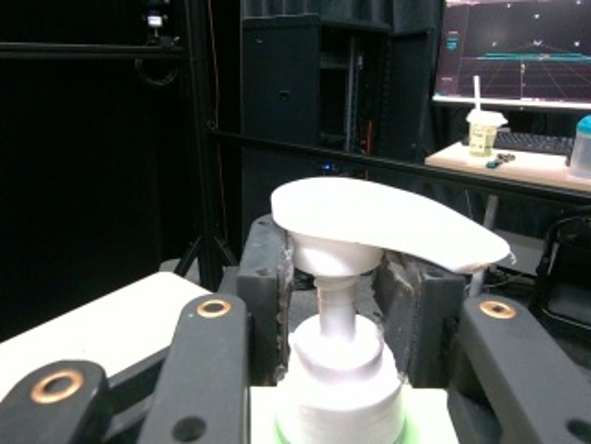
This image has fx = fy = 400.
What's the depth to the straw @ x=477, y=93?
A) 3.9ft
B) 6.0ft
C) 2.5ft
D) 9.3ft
A)

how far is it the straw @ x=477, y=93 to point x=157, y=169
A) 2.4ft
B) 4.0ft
B)

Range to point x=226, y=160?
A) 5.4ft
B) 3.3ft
A)

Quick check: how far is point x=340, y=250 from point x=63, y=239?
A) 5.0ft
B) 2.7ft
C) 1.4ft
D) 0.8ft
A)

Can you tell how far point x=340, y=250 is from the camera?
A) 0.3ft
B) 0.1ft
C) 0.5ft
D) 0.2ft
A)

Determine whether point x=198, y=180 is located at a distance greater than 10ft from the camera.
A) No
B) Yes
A)

